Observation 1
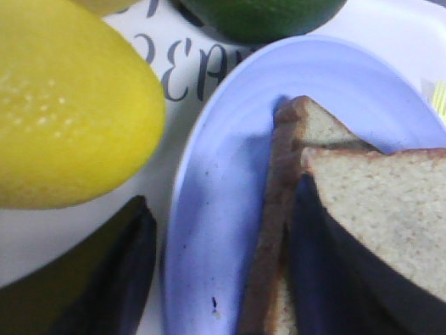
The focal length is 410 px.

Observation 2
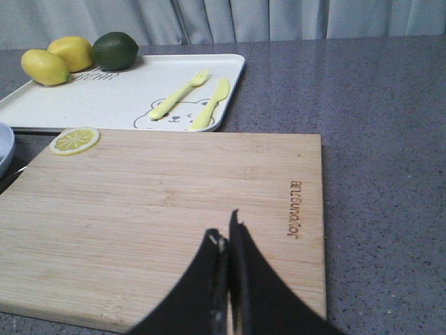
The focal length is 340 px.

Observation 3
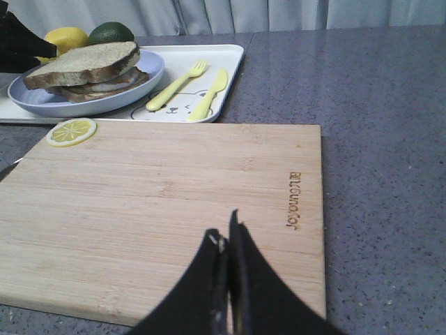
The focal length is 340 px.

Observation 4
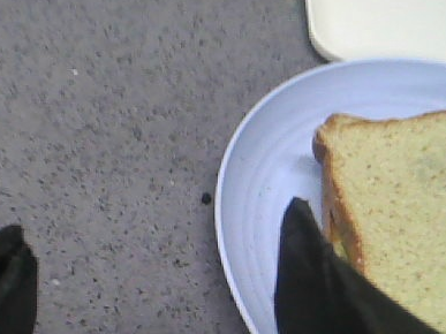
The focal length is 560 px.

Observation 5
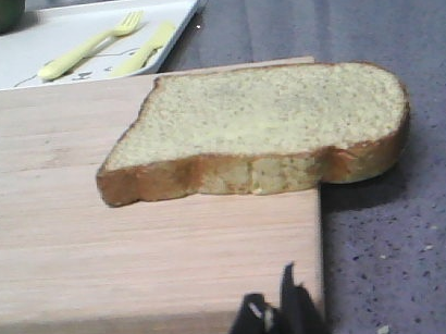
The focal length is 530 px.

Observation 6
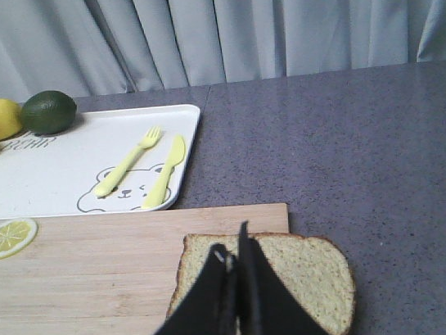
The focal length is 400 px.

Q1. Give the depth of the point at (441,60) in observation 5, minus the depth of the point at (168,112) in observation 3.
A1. -91mm

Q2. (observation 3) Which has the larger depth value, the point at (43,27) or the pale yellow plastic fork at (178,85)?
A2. The point at (43,27)

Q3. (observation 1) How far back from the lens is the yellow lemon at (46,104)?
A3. 84mm

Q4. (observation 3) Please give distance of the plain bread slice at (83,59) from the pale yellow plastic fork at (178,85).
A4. 136mm

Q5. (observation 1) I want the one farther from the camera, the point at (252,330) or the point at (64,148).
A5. The point at (252,330)

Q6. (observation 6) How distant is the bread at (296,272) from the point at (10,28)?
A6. 665mm

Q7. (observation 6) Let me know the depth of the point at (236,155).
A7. 538mm

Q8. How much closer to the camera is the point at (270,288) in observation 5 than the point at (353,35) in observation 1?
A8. 77mm

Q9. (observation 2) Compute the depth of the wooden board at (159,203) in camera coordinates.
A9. 324mm

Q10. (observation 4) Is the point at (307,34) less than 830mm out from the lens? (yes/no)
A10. Yes

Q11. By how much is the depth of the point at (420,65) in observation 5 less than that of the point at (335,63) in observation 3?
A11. 175mm

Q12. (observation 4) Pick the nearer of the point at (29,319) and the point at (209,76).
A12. The point at (29,319)

